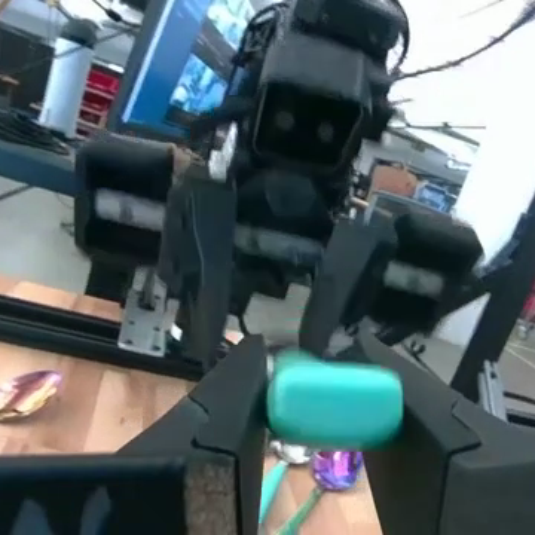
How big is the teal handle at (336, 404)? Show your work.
Real span: about 2.1 cm
Edges: (268, 391), (402, 418)
Apparent span = sqrt((402 - 268)^2 + (418 - 391)^2) = 137 px
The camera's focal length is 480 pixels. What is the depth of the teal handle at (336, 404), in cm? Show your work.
Distance from the camera = focal length * real span / apparent span = 480 * 2.1 / 137 = 7.4 cm
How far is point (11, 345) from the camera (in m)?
0.484
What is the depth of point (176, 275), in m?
0.206
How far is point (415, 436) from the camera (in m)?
0.070
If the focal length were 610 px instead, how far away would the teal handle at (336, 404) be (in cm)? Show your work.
Distance from the camera = focal length * real span / apparent span = 610 * 2.1 / 137 = 9.4 cm
